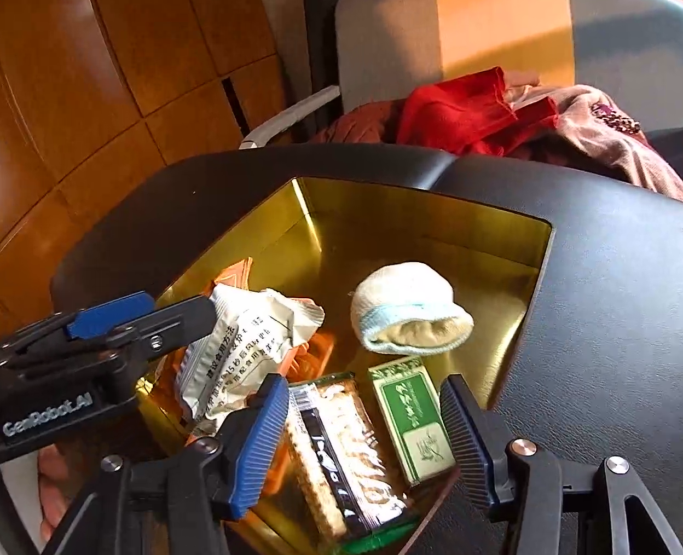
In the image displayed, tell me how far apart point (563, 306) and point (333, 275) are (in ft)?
0.667

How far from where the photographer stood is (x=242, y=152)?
69.7 centimetres

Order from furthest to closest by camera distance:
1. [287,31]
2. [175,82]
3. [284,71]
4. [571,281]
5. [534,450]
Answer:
[284,71]
[287,31]
[175,82]
[571,281]
[534,450]

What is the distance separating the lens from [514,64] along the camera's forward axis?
0.670 m

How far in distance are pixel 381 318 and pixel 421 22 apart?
3.190 feet

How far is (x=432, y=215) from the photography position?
0.943ft

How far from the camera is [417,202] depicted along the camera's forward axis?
289mm

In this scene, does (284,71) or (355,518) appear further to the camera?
(284,71)

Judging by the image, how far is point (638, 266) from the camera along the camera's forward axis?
0.222m

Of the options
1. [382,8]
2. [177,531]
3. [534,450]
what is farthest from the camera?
[382,8]

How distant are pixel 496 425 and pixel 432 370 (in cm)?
14.0

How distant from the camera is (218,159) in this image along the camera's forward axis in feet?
2.389

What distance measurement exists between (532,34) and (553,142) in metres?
0.436

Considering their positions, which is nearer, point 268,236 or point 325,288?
point 325,288

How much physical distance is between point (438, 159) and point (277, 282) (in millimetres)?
282

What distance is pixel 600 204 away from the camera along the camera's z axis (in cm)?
29.1

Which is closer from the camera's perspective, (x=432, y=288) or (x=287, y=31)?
(x=432, y=288)

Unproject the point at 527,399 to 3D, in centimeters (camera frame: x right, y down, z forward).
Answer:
(11.9, 7.8, 18.3)

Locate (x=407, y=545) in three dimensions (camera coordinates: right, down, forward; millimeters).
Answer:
(26, 111, 105)

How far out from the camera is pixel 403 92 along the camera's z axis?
2.988 feet

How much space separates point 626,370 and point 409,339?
0.549 feet

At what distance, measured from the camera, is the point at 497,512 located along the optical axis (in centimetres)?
5.7

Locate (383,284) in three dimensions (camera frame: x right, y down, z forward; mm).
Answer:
(25, 4, 203)
